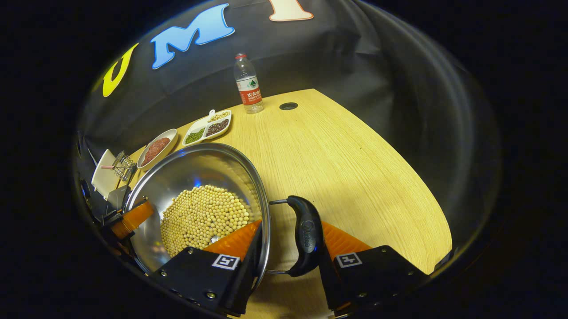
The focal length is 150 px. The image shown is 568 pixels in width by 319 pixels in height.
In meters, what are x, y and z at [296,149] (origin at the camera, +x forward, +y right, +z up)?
(0.257, 0.021, 0.027)

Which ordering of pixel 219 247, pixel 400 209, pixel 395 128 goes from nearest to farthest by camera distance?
1. pixel 219 247
2. pixel 400 209
3. pixel 395 128

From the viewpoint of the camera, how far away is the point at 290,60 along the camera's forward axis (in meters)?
0.394

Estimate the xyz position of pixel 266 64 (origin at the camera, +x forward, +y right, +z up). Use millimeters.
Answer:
(391, -64, 400)

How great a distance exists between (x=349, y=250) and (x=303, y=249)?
34mm

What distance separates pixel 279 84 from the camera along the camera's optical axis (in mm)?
474

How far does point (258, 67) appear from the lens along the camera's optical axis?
0.395 metres

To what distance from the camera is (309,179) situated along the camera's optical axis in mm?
207

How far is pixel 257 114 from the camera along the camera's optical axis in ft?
1.324

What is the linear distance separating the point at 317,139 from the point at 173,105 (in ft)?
1.876

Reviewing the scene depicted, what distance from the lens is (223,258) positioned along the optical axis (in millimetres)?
61

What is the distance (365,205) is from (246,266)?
0.525 ft

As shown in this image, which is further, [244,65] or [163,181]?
[244,65]

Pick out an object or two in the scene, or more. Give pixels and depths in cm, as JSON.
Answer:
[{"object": "pot", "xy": [195, 173], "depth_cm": 20.7}]

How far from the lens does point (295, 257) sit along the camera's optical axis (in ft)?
0.422

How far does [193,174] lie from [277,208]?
15.6 cm

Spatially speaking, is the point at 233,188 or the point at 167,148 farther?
the point at 167,148

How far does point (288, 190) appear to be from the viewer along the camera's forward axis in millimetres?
199
